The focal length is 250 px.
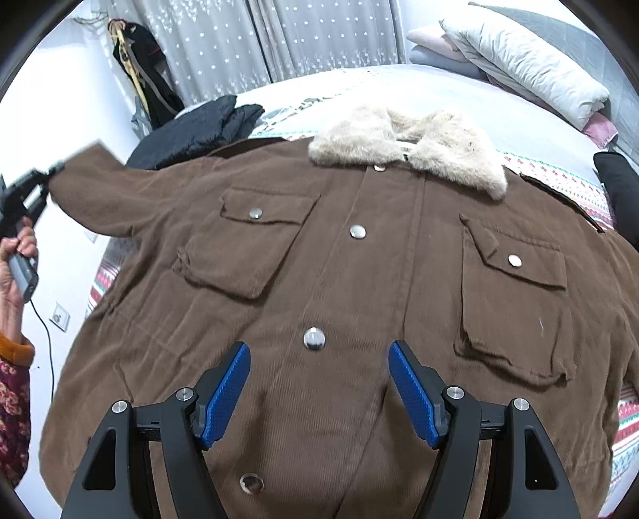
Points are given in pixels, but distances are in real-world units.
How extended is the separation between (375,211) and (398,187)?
47 mm

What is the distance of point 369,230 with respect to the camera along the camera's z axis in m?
0.21

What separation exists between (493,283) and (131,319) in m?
0.34

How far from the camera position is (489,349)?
124 mm

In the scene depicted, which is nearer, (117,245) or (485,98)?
(117,245)

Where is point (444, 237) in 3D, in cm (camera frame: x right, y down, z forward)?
(11.1, -3.6, 19.6)

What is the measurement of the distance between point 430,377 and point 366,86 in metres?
0.85

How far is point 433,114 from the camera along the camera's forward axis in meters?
0.26

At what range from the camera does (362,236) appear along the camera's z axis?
0.21m

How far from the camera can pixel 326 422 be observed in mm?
127

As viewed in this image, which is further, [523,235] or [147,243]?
[147,243]

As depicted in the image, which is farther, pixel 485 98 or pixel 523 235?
pixel 485 98

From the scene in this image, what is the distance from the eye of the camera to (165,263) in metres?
0.23

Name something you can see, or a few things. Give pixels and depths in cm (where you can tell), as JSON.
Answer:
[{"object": "cream fur collar", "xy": [456, 151], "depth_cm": 22.8}, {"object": "patterned cover", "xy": [558, 172]}]

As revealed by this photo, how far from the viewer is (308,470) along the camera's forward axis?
0.358 ft

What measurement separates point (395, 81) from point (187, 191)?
0.81 meters

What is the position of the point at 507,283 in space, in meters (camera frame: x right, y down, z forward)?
(0.154, 0.005, 0.158)

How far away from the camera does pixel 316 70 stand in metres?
1.57
